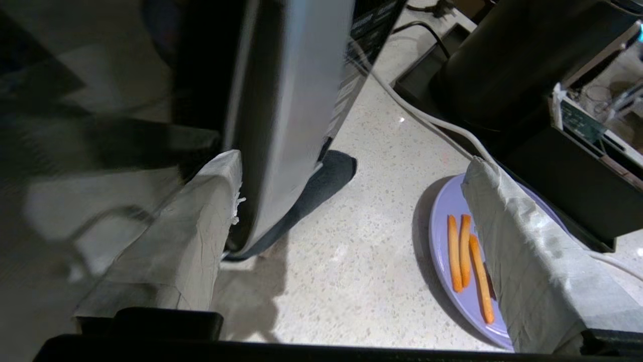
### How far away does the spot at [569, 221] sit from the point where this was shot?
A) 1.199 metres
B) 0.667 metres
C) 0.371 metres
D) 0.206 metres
C) 0.371 metres

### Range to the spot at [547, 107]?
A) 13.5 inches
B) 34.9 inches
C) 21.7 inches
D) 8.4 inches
A) 13.5 inches

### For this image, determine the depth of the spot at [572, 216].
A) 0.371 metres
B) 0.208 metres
A) 0.371 metres

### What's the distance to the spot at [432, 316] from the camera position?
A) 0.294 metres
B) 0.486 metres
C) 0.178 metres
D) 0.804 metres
A) 0.294 metres

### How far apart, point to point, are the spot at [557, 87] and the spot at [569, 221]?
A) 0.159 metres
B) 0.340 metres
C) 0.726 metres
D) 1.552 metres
A) 0.159 metres

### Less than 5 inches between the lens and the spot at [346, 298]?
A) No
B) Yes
A) No

